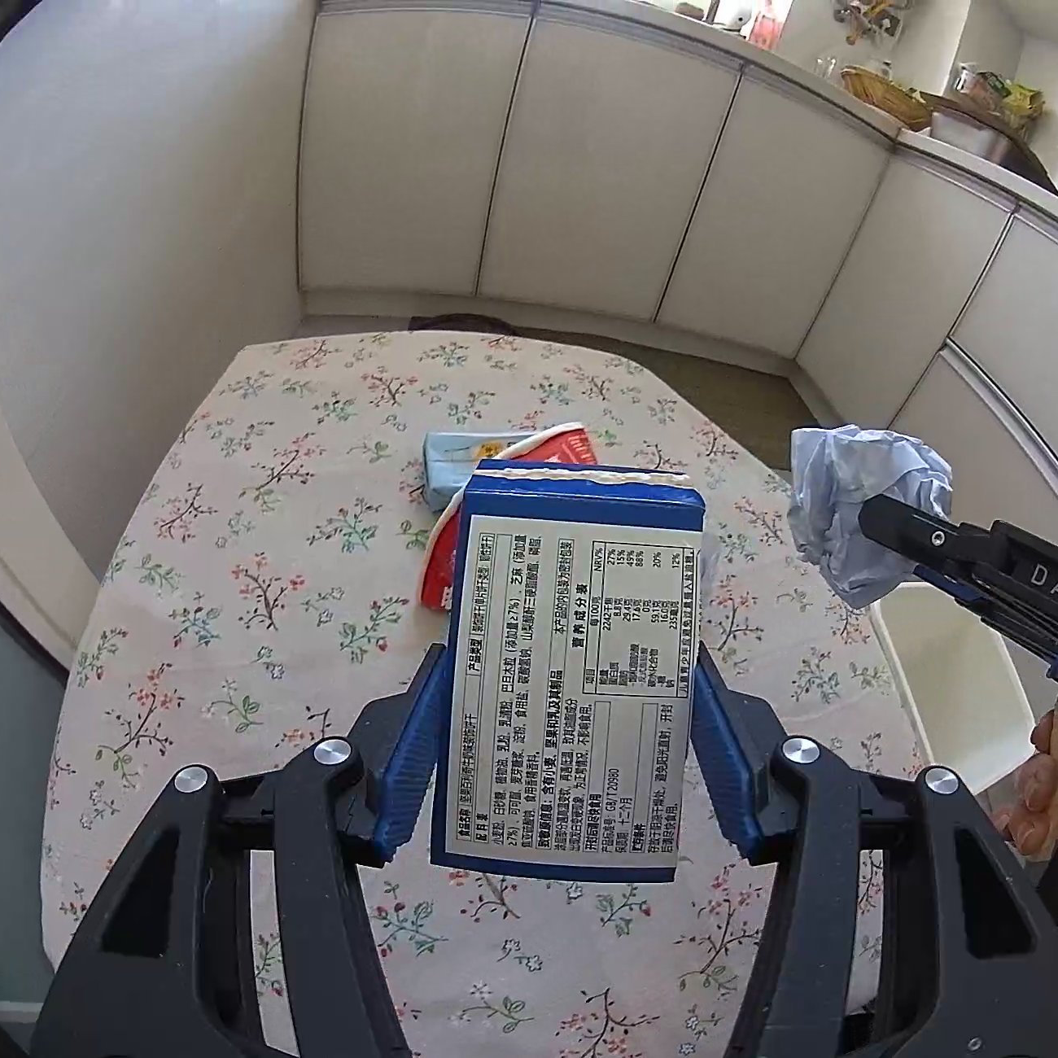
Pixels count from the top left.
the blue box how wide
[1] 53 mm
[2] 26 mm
1
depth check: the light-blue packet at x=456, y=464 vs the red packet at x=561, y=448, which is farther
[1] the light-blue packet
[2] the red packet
1
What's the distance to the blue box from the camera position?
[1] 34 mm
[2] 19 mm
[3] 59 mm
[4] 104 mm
4
